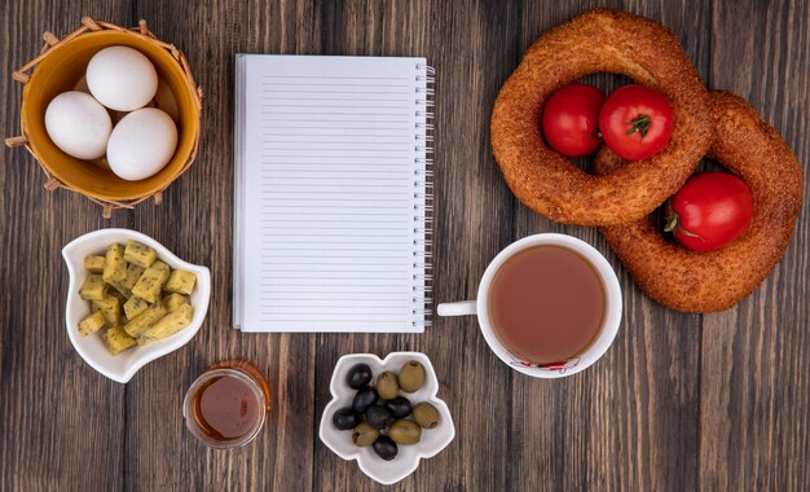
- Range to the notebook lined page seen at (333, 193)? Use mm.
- It's about 830 millimeters away.
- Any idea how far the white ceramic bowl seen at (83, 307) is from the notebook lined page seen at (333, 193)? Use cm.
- Somewhere around 20.7 centimeters.
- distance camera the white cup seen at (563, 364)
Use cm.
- The white cup seen at (563, 364) sits about 77.5 centimeters away.
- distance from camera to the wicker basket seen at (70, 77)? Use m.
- Maybe 0.780 meters.
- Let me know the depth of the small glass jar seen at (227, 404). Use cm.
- 80.0 centimeters, roughly.
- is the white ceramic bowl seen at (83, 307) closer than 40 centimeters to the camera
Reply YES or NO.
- NO
